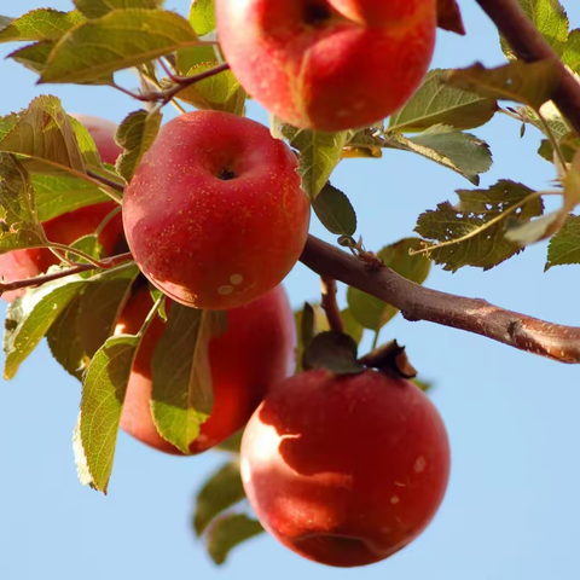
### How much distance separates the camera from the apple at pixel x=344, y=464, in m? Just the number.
0.585

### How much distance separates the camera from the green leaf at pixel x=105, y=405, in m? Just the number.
0.594

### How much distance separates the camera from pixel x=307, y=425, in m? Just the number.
0.595

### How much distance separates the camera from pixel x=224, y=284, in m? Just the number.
0.518

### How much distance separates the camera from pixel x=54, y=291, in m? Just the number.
0.598

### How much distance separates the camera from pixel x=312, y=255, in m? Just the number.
0.598

